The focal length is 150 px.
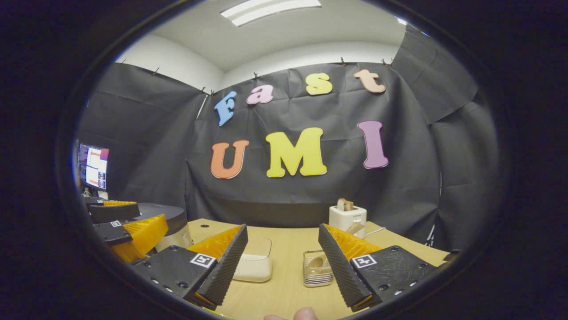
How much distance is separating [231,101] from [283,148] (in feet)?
2.571

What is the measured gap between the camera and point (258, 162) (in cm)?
90.9

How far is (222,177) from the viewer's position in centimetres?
96.4

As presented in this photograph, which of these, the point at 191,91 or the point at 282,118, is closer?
the point at 282,118

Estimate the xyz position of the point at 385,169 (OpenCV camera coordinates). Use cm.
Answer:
(56.4, -2.2, 65.3)

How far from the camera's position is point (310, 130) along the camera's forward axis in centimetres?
81.8

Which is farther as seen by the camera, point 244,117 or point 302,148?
point 244,117

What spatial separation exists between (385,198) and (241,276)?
2.582 ft

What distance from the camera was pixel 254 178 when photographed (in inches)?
35.04

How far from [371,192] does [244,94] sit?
4.325 ft

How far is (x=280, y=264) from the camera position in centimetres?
38.3

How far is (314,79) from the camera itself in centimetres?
89.9

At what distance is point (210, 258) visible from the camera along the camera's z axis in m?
0.071

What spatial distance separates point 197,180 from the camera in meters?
1.007

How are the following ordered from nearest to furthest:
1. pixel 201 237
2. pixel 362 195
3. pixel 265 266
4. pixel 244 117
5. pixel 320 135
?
1. pixel 265 266
2. pixel 201 237
3. pixel 362 195
4. pixel 320 135
5. pixel 244 117

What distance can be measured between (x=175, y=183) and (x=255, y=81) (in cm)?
126.1

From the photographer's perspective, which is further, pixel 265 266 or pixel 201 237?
pixel 201 237

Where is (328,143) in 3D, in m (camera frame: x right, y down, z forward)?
(0.259, -0.183, 0.765)

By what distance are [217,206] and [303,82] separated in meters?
1.233

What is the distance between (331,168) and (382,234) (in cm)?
47.8

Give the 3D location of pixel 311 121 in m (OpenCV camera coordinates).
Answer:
(0.181, -0.353, 0.834)

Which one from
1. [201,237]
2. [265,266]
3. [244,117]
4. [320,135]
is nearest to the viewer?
[265,266]

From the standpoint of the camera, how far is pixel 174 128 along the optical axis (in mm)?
943
